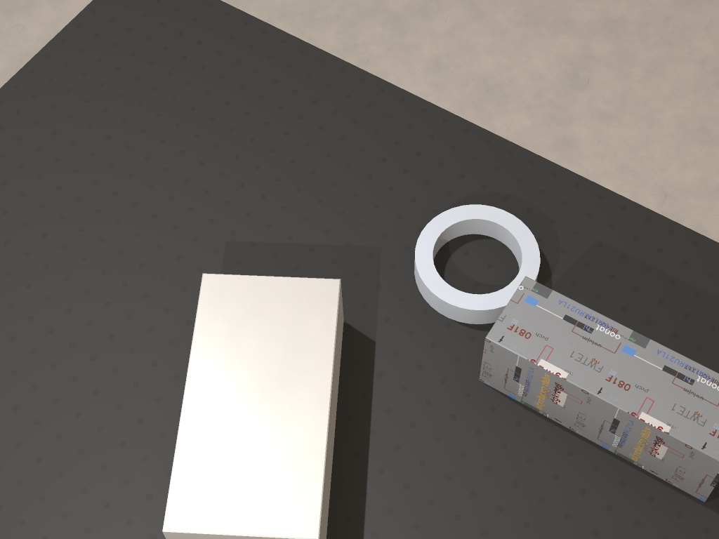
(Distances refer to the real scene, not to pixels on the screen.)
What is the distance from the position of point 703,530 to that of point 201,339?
1.348 ft

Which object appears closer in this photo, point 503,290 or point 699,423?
point 699,423

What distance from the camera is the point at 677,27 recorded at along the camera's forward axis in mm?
2226

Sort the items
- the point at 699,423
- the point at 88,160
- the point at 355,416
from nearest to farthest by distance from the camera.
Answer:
the point at 699,423, the point at 355,416, the point at 88,160

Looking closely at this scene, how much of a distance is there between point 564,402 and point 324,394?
0.187 metres

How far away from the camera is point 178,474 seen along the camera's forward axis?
0.839 m

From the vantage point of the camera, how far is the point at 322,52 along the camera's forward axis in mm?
1139

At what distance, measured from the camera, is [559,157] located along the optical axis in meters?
2.069

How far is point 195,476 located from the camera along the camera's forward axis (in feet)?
2.748

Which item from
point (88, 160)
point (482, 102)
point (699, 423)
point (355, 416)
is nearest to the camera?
point (699, 423)

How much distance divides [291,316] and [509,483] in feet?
0.702

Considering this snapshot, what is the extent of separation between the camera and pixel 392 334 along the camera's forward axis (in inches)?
38.31

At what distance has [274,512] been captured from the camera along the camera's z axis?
82.2cm

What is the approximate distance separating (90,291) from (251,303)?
0.173 metres

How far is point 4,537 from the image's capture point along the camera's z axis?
889mm

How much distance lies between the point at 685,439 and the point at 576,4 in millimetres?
1575

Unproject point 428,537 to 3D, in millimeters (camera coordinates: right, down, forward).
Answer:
(53, 205, 880)

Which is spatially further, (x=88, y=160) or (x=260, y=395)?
(x=88, y=160)

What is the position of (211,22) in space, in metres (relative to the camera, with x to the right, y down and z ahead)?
(-0.149, -0.249, 1.164)

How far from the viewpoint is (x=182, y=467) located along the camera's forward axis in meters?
0.841

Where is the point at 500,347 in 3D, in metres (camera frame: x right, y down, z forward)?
(0.108, 0.059, 0.883)

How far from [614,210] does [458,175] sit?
143mm
